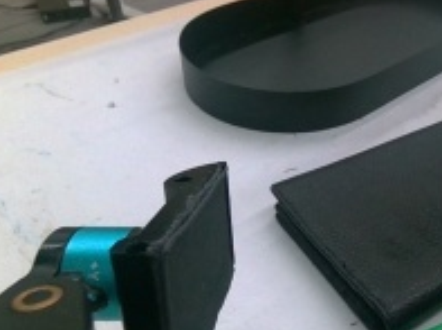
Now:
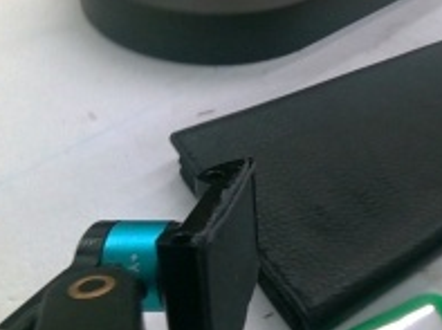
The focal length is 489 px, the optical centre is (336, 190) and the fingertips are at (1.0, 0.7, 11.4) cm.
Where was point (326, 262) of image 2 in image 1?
[399, 279]
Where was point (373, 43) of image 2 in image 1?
[422, 110]
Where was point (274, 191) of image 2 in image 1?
[355, 228]
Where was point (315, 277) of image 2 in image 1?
[392, 290]
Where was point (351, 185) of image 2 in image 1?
[414, 222]
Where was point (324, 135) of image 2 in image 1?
[389, 184]
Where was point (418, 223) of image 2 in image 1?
out of view
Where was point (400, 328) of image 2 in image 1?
out of view
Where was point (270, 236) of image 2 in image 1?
[354, 261]
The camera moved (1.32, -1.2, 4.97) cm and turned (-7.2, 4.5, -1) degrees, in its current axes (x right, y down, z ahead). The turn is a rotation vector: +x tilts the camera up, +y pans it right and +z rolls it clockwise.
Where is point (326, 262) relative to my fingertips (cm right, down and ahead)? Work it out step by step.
Match in image 1: (399, 279)
Lens distortion: small
Corrected for the turn = (399, 279) rotated by (7.2, -4.5, 1) degrees = (359, 217)
Shift in y = 217 - 262 = -45 px
Pixels from centre = 217 - 190 = 27 px
Depth = (focal length · move down - pixels from centre · move ahead) / shift = (489 · (-1.2) - 27 · 4.97) / (-45) = (-586.8 - 134.19) / (-45) = -720.99 / (-45) = 16.0 cm
Right of the camera = (x - centre x) · depth / focal length = (326 - 336) · 16.0 / 489 = -0.3 cm
Down from the camera = (y - centre y) · depth / focal length = (262 - 190) · 16.0 / 489 = 2.4 cm
Offset = (right, down, depth) - fingertips = (-0.3, 2.4, 16.0) - (1.0, 0.7, 11.4) = (-1.3, 1.7, 4.6) cm
If I closed now, would that point be between the fingertips? no
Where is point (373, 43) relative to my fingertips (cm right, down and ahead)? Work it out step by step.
Match in image 1: (422, 110)
Lens distortion: small
Corrected for the turn = (422, 110) rotated by (7.2, -4.5, 1) degrees = (387, 48)
Shift in x = 387 - 373 = 14 px
Pixels from centre = 387 - 336 = 51 px
Depth = (focal length · move right - pixels from centre · move ahead) / shift = (489 · 1.32 - 51 · 4.97) / 14 = (645.48 - 253.47) / 14 = 392.01 / 14 = 28.0 cm
Right of the camera = (x - centre x) · depth / focal length = (373 - 336) · 28.0 / 489 = 2.1 cm
Down from the camera = (y - centre y) · depth / focal length = (43 - 190) · 28.0 / 489 = -8.4 cm
Offset = (right, down, depth) - fingertips = (2.1, -8.4, 28.0) - (1.0, 0.7, 11.4) = (1.1, -9.1, 16.6) cm
If I closed now, would that point be between the fingertips? no
